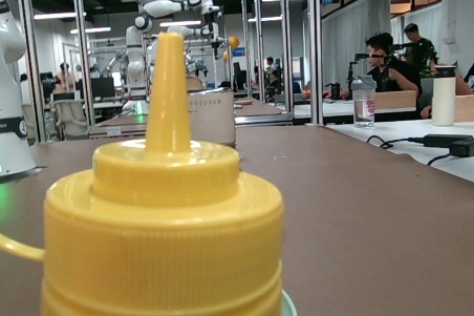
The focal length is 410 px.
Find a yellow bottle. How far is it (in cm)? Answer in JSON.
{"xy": [162, 288], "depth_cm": 8.0}
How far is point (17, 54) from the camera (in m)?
1.057
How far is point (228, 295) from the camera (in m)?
0.084
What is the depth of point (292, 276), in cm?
41.2
